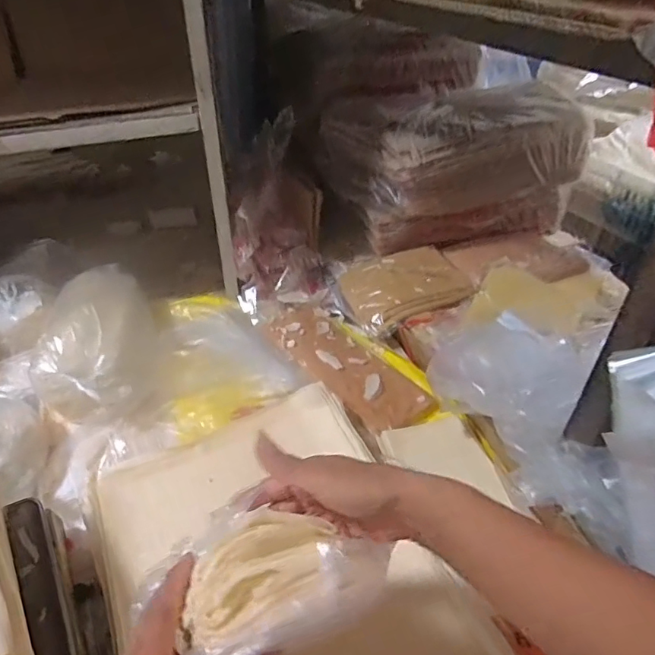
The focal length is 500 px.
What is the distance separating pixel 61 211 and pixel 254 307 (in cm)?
69.4

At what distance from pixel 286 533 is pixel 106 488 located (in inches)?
15.08

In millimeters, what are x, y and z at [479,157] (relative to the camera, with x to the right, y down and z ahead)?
(246, -283, 908)

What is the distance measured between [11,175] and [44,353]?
73.5 centimetres

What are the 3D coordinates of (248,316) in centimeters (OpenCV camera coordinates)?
(-14.4, -1.8, 87.3)

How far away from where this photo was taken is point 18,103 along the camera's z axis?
38.37 inches

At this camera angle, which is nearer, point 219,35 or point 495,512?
point 495,512

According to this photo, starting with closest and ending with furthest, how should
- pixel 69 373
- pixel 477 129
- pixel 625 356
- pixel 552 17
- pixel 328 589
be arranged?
1. pixel 328 589
2. pixel 552 17
3. pixel 625 356
4. pixel 69 373
5. pixel 477 129

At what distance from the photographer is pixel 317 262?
976 millimetres

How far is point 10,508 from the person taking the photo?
0.489 metres

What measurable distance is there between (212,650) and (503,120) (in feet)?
3.074

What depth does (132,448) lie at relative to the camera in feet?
2.207

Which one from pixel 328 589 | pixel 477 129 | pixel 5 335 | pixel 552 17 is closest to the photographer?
pixel 328 589

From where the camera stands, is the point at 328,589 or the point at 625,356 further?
the point at 625,356

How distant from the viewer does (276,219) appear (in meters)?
0.965

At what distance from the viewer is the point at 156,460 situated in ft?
2.128

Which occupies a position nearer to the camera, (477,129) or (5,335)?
(5,335)

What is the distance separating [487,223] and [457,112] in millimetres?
214

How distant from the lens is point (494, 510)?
327 millimetres

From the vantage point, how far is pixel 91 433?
0.679 metres

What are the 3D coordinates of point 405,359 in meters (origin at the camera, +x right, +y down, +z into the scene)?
(0.124, 0.055, 0.867)

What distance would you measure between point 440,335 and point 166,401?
44.6 centimetres

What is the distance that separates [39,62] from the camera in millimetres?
965
